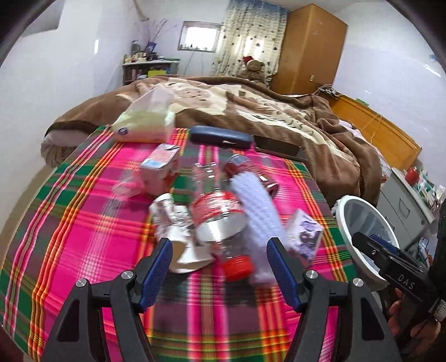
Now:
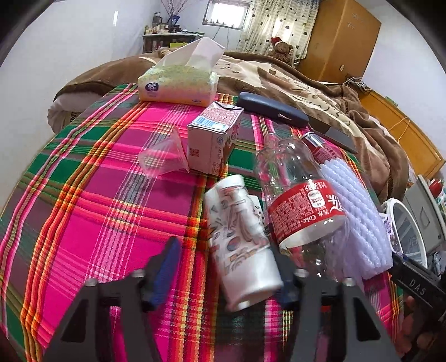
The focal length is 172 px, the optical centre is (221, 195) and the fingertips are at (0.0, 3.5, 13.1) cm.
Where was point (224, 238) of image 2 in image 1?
[161, 233]
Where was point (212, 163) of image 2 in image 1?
[158, 189]
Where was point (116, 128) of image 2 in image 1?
[99, 166]
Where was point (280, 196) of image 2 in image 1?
[193, 204]
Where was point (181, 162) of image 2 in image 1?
[140, 189]
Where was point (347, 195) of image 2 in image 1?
[246, 198]
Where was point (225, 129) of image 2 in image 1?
[160, 167]
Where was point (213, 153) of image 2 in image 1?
[156, 183]
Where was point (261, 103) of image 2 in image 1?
[209, 134]
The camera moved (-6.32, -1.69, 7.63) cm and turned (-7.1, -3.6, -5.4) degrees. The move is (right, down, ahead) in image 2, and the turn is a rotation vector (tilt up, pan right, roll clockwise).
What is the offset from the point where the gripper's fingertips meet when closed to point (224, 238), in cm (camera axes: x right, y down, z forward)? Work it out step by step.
Match in image 1: (161, 233)
Lens distortion: too large to triangulate
Estimated depth ≈ 9.9 cm
Right of the camera = (x - centre x) * depth / focal length = (224 - 221) * 9.9 / 172 = 0.2 cm
Down from the camera = (y - centre y) * depth / focal length = (238 - 195) * 9.9 / 172 = 2.5 cm
From the fingertips = (right, down, depth) - fingertips = (0.2, 2.5, 9.9) - (0.0, 3.5, 13.1) = (0.2, -1.0, -3.2) cm
Would closing now pinch that exact spot? maybe
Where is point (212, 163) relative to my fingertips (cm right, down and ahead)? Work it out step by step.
Match in image 1: (158, 189)
Lens distortion: too large to triangulate
Estimated depth ≈ 15.7 cm
Right of the camera = (x - centre x) * depth / focal length = (212 - 221) * 15.7 / 172 = -0.8 cm
Down from the camera = (y - centre y) * depth / focal length = (163 - 195) * 15.7 / 172 = -2.9 cm
From the fingertips = (right, down, depth) - fingertips = (-0.8, -2.9, 15.7) - (0.0, 3.5, 13.1) = (-0.8, -6.4, 2.6) cm
Would closing now pinch that exact spot? no
